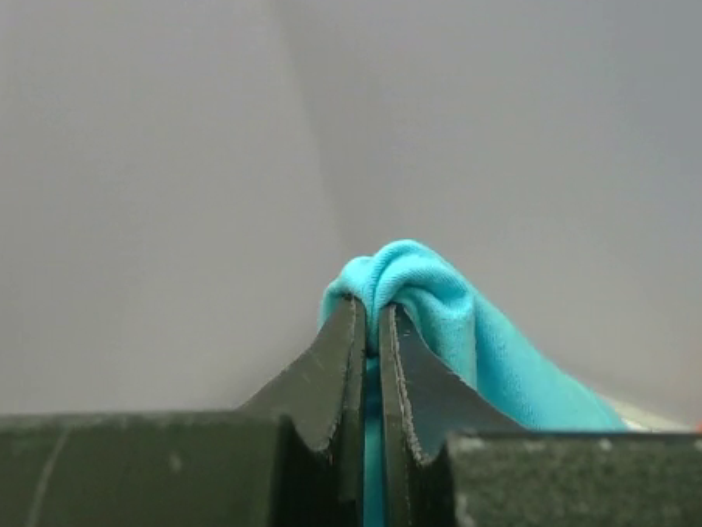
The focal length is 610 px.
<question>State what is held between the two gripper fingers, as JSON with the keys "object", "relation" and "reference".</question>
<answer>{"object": "turquoise cloth", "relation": "between", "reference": "gripper fingers"}</answer>
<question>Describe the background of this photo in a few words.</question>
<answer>A plain, pale grey surface</answer>
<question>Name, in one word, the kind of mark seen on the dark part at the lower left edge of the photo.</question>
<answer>Scratch</answer>
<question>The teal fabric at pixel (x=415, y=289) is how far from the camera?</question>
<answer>13.8 centimeters</answer>
